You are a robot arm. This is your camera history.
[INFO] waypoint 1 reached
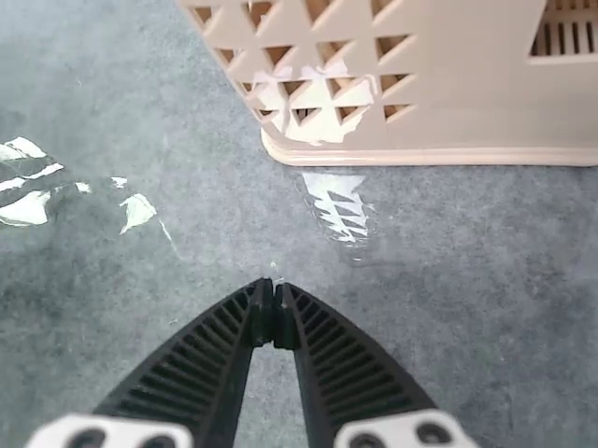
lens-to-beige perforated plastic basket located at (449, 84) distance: 126 mm
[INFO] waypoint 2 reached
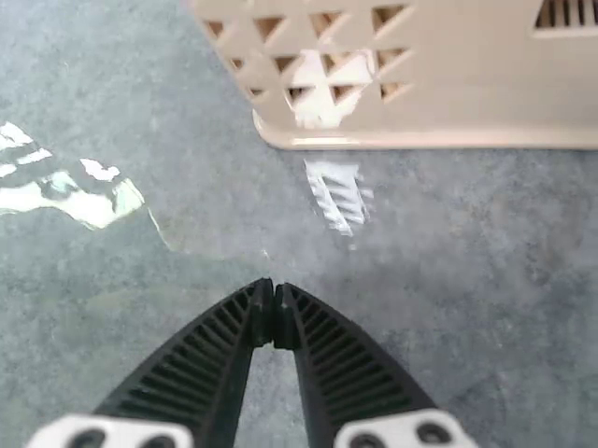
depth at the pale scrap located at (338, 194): 169 mm
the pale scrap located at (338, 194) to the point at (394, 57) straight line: 61 mm
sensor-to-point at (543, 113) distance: 140 mm
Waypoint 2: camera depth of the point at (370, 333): 150 mm
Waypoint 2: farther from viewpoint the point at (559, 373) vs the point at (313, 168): the point at (313, 168)
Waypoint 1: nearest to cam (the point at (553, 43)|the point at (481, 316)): the point at (553, 43)
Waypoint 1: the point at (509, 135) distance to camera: 150 mm
